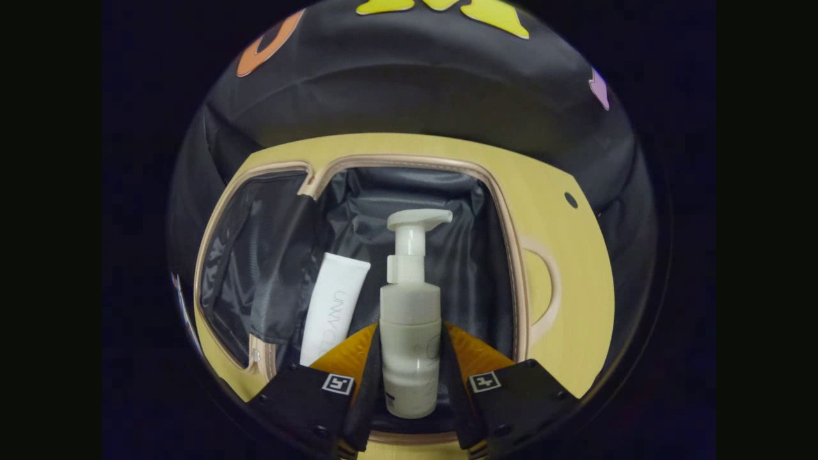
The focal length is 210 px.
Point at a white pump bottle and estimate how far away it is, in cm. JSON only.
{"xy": [410, 319], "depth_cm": 11.4}
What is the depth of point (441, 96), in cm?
37.4
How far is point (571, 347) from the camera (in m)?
0.204
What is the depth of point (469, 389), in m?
0.065
